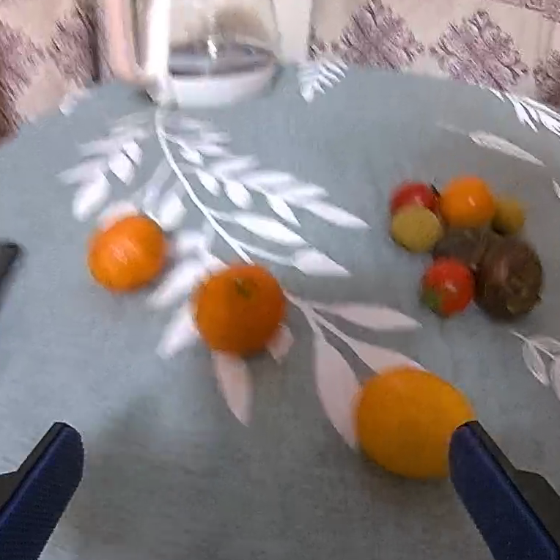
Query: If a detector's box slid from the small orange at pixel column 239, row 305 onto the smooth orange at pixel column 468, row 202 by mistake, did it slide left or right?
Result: Right.
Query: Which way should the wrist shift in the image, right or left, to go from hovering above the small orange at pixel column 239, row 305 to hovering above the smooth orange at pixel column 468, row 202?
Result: Right.
